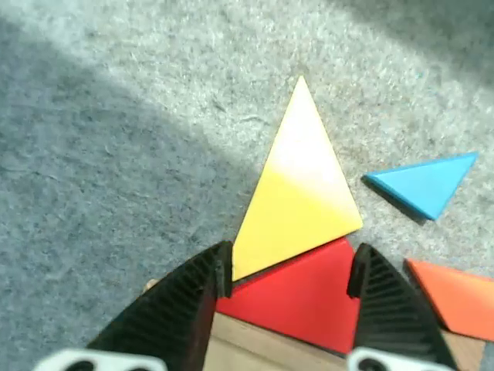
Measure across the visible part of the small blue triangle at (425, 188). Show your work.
Real span ≈ 2.4 cm
Opposite edges: (420, 164), (431, 218)
Span in the image = √((431 − 420)² + (218 − 164)²) = 55 px
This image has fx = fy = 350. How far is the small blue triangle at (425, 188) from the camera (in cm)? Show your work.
Distance = focal length × real span ÷ span in the image = 350 × 2.4 ÷ 55 = 15.3 cm
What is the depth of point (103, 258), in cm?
16.5
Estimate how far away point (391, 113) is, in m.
0.158
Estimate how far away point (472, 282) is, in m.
0.153
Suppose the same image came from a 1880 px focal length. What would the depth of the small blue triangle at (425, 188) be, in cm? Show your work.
Distance = focal length × real span ÷ span in the image = 1880 × 2.4 ÷ 55 = 82.0 cm
